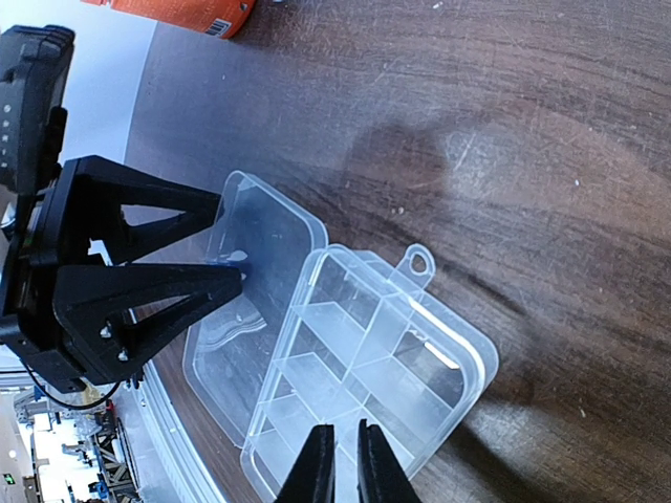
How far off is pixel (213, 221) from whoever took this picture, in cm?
18.3cm

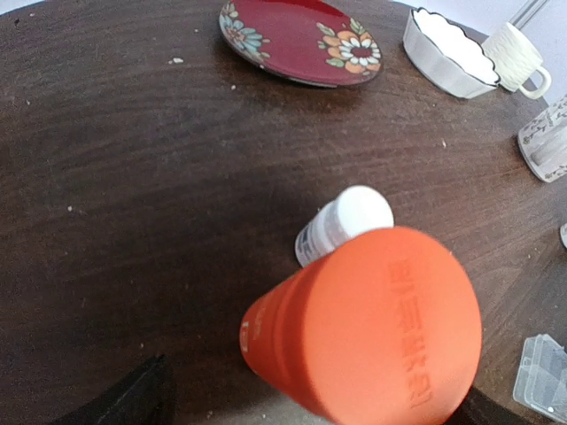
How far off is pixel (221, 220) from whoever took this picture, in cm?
17.0cm

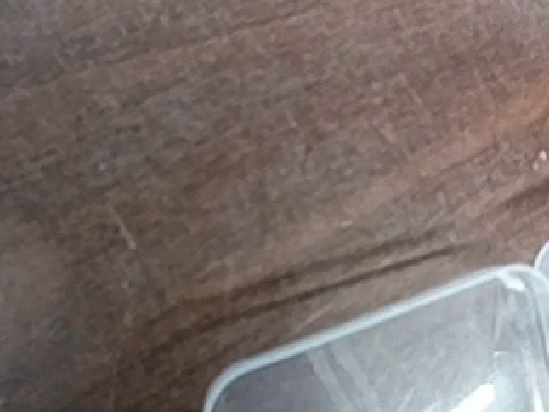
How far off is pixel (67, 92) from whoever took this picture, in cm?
9.8cm

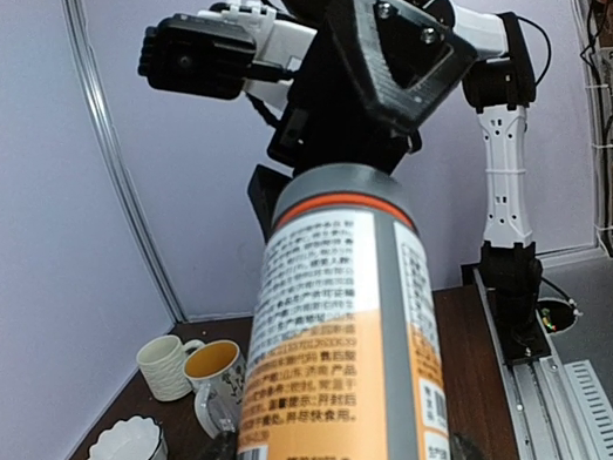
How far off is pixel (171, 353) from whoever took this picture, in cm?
63.2cm

